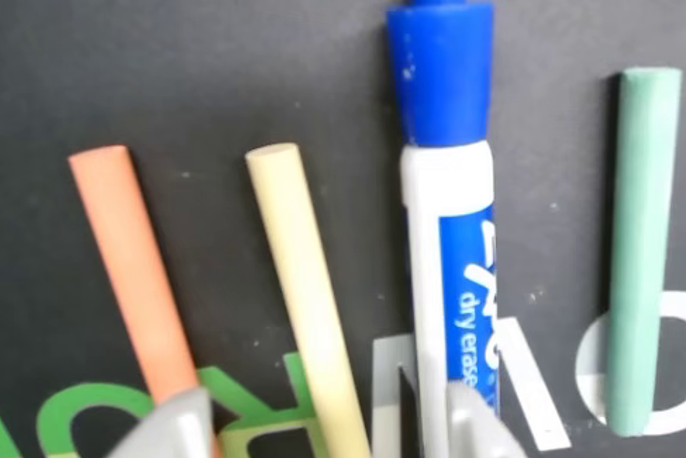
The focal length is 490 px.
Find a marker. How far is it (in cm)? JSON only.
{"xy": [441, 34], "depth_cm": 7.4}
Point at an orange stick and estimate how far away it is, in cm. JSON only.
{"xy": [103, 169], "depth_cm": 9.1}
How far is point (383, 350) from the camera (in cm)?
11.3
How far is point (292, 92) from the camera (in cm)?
9.5
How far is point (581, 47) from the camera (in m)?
0.092
